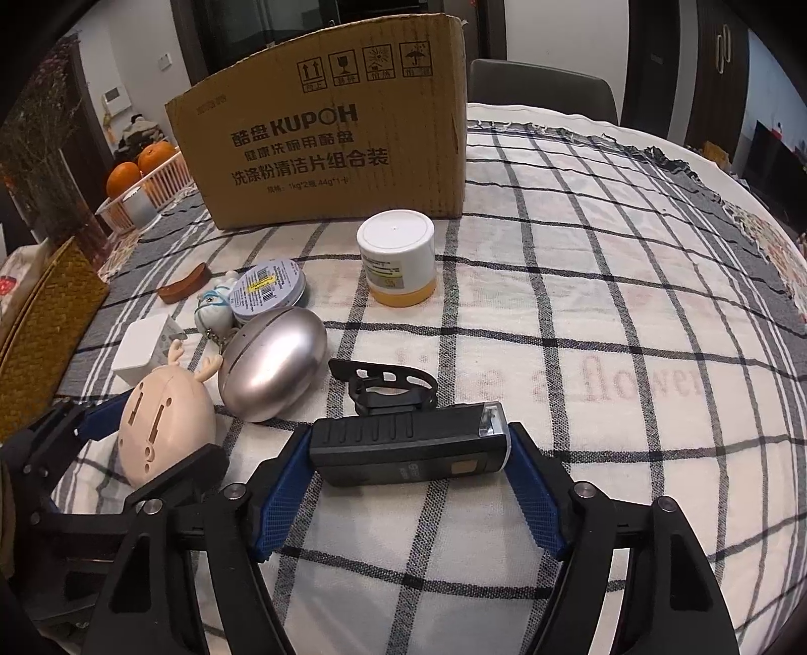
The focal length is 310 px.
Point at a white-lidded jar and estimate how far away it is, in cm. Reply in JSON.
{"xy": [396, 240], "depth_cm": 14.3}
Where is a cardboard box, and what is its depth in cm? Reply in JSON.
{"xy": [346, 121], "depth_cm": 15.3}
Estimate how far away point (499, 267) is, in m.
0.18
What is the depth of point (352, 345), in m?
0.16
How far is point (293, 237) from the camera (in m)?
0.23
